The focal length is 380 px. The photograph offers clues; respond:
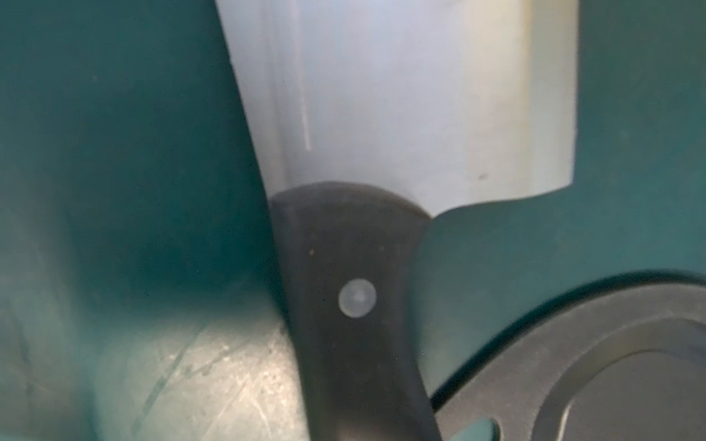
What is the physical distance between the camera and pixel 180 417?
3.63 inches

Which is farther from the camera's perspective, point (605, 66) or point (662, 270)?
point (662, 270)

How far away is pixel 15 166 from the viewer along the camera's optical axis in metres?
0.066

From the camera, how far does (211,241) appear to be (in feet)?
0.270

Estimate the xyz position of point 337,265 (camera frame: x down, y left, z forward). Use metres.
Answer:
(0.009, 0.004, 0.080)

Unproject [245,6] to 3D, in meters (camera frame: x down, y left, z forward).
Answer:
(-0.037, 0.020, 0.071)

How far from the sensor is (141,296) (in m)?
0.081

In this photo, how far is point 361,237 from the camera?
0.266ft

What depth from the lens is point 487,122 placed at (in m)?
0.092

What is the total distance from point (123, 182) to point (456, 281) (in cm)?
8.2

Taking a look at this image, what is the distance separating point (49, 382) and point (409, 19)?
0.366ft

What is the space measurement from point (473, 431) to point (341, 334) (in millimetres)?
66

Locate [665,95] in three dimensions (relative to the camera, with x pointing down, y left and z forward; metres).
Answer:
(-0.026, -0.068, 0.105)

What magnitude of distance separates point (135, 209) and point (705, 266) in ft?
0.488

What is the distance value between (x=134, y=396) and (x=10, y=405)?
0.030 metres

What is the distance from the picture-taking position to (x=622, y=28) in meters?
0.097

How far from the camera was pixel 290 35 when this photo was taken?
75 mm

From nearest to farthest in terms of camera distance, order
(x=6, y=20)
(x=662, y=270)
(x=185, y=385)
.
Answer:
(x=6, y=20) < (x=185, y=385) < (x=662, y=270)

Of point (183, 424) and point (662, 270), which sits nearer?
point (183, 424)

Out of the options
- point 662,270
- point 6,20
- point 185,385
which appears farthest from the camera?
point 662,270

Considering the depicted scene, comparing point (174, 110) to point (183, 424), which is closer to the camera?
point (174, 110)

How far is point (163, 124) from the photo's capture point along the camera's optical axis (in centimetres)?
7.3

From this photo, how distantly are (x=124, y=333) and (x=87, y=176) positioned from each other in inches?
1.41
